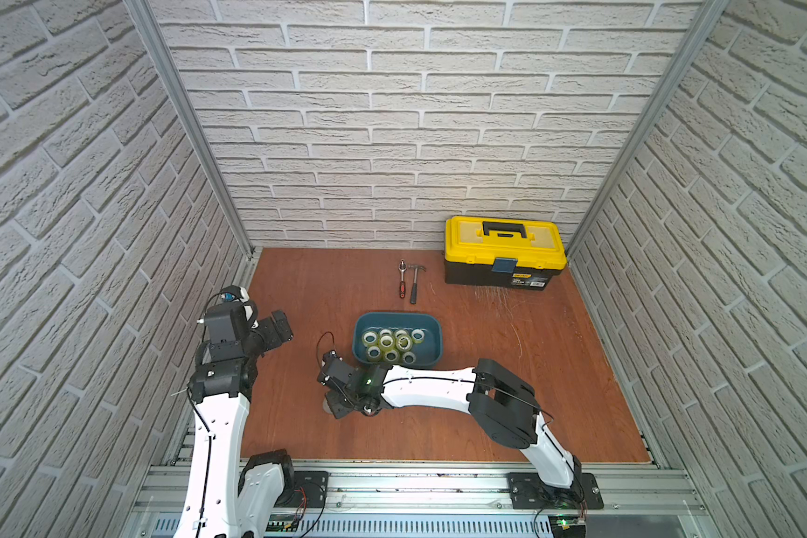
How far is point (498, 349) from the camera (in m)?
0.988
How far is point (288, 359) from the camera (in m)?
0.963
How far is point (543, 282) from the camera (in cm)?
108.0
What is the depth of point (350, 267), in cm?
117.5
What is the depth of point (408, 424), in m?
0.851
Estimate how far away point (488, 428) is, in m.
0.515
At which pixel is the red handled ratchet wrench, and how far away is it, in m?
(402, 265), 1.167 m
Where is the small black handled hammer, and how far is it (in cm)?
(417, 267), 117.3 cm
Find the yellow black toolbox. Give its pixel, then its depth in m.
(524, 254), 1.004 m
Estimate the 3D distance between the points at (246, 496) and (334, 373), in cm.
24.3
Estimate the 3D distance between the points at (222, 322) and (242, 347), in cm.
5.2
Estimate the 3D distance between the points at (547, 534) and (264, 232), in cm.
117.8
